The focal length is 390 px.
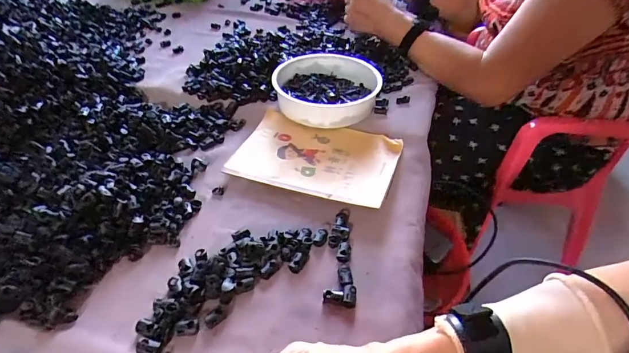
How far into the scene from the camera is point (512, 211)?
98.4cm

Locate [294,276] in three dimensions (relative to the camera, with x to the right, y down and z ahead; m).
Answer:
(-0.021, 0.101, 0.405)

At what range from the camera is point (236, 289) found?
38.3cm

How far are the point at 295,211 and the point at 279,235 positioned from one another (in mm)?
44

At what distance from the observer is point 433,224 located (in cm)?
66.6

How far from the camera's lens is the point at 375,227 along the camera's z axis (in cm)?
44.6

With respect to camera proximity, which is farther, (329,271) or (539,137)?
(539,137)

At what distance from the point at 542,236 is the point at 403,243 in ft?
2.627

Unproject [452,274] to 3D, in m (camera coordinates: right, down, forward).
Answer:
(0.220, 0.156, 0.633)

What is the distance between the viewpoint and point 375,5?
0.711 metres

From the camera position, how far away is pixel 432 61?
68.0cm

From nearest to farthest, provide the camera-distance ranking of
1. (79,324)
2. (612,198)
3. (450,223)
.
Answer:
(79,324)
(450,223)
(612,198)

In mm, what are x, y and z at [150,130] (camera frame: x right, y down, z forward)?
(-232, -66, 552)

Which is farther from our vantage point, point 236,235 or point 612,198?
point 612,198

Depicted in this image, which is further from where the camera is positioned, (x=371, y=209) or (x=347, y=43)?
(x=347, y=43)

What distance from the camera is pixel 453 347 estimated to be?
0.960ft

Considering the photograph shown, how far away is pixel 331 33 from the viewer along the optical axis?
2.676 feet

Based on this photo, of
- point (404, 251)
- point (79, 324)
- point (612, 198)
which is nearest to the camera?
point (79, 324)

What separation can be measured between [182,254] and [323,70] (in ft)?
1.272

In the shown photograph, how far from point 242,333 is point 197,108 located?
37.1 cm

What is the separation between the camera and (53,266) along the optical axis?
1.240 feet

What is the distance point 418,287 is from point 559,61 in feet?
1.559

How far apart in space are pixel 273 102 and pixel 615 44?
1.750ft
